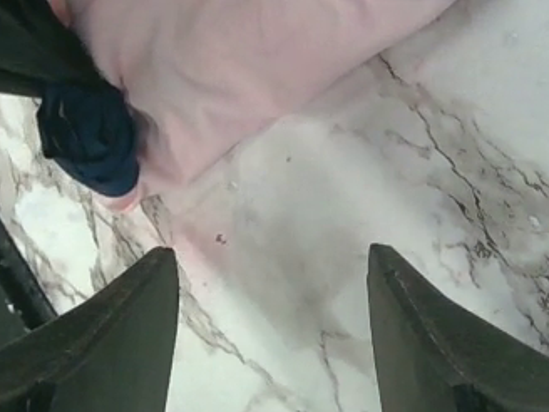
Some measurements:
Give me the depth of pixel column 425, row 2.

17.5 cm.

distance from pixel column 342, row 62 to pixel column 516, row 233?

7.2 cm.

Is it the case that pixel column 37, row 290 is closer to the camera than pixel column 425, row 123?

No.

what depth is pixel column 342, row 62 at

19.6 cm.

